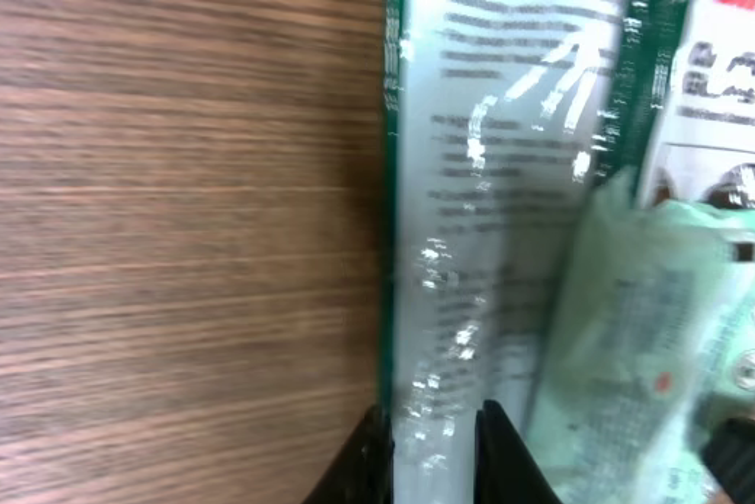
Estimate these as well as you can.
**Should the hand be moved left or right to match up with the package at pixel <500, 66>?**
The answer is right.

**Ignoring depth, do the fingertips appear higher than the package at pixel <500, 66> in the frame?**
No.

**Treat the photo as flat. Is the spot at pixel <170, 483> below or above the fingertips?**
In the photo, the spot at pixel <170, 483> is below the fingertips.

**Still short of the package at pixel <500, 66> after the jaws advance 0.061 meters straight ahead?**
No.

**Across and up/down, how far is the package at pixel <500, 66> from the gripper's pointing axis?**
It's 0.015 meters right and 0.066 meters up.

